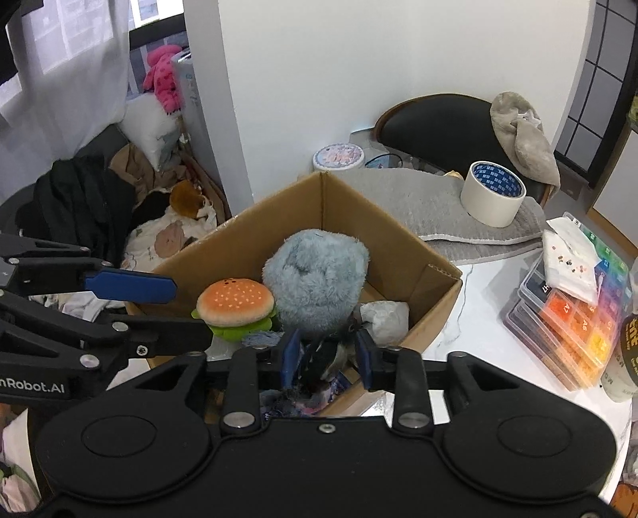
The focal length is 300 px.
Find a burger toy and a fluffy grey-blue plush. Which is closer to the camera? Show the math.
Burger toy: pixel (235, 308), depth ≈ 19.9 cm
Fluffy grey-blue plush: pixel (315, 277), depth ≈ 22.0 cm
Depths: 19.9 < 22.0
Answer: burger toy
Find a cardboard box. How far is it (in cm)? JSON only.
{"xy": [406, 270], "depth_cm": 23.5}
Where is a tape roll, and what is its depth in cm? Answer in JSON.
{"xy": [493, 195], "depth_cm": 31.6}
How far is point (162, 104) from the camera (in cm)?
117.0
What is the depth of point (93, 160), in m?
1.15
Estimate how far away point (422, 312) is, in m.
0.24
